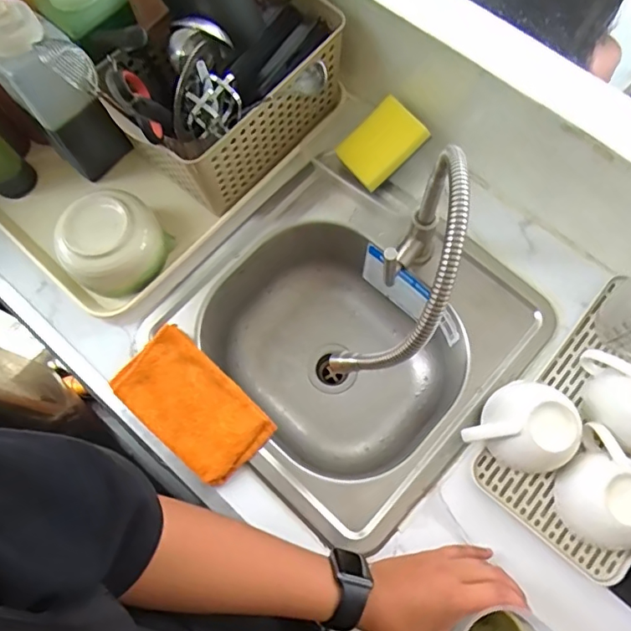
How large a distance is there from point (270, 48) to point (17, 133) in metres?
0.368

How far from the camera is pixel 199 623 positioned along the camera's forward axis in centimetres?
40.3

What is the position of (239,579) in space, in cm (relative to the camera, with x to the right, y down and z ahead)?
(-5.9, 20.4, 40.6)

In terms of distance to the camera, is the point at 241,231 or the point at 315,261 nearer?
the point at 241,231

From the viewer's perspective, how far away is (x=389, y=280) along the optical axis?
23.41 inches

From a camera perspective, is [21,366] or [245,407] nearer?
[245,407]

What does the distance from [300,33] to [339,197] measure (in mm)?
194

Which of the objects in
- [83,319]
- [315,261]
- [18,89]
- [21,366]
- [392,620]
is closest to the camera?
[392,620]

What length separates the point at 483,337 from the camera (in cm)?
62.9

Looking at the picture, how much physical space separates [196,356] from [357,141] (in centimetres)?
31.6

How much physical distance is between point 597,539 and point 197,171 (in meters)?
0.545

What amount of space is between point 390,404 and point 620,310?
0.984 feet

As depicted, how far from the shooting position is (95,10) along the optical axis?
0.528m

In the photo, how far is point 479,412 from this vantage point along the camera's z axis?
56.8 cm

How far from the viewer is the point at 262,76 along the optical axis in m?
0.583

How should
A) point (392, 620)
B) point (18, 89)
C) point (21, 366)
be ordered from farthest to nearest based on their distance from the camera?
point (21, 366) → point (18, 89) → point (392, 620)

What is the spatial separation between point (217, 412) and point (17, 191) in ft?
1.276

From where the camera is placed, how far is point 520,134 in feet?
1.876

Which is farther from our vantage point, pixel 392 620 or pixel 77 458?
pixel 392 620

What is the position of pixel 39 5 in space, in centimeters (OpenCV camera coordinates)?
(-27.1, -30.5, 51.5)

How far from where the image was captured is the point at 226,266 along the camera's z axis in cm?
64.7

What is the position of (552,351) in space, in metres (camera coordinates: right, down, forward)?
(0.270, 0.040, 0.595)

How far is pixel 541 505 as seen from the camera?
1.770 ft
